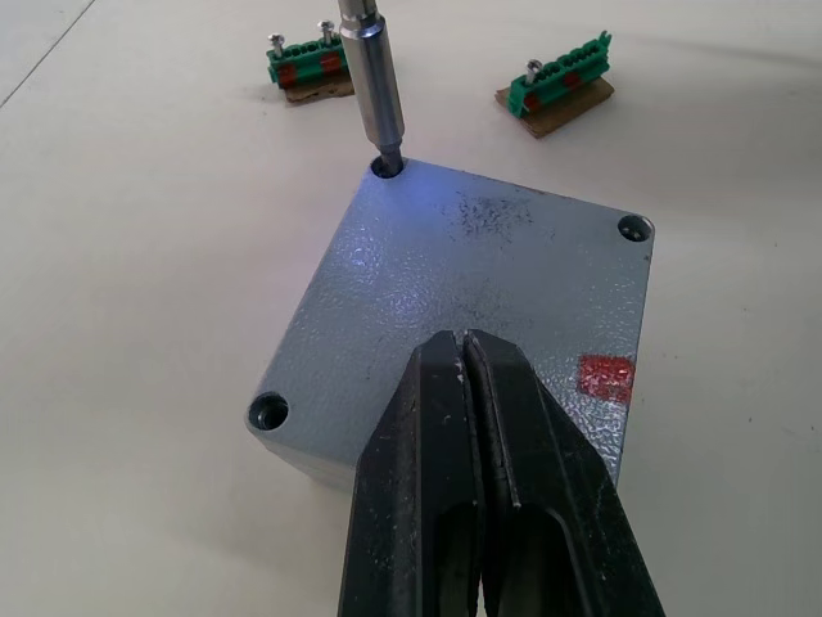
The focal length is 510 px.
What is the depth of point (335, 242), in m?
0.112
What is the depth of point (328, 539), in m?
0.126
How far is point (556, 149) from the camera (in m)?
0.192
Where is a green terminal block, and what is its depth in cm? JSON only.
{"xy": [574, 70], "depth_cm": 19.2}
